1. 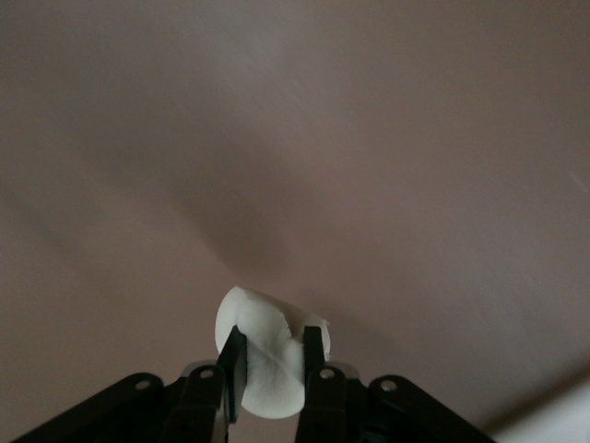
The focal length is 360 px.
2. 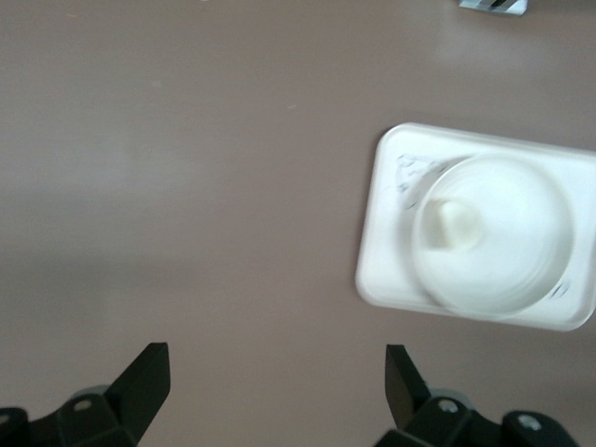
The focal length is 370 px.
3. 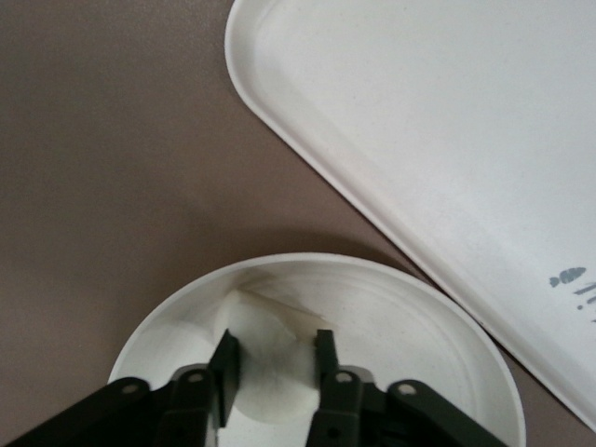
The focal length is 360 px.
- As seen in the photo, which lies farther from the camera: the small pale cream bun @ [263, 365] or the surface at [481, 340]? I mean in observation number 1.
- The surface at [481, 340]
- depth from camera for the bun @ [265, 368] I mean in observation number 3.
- 14.6 cm
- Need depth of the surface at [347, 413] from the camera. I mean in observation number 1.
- 10.5 cm
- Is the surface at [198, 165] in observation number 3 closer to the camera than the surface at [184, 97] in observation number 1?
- Yes
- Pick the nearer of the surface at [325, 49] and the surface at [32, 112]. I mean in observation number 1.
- The surface at [325, 49]
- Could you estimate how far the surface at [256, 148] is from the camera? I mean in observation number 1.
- 25.1 cm
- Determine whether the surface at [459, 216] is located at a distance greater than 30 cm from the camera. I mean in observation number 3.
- No
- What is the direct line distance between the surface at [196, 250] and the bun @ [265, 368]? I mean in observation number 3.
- 6.6 cm
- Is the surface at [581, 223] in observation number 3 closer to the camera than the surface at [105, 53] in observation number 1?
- Yes
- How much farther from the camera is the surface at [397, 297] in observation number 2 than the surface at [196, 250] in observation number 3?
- 28.1 cm
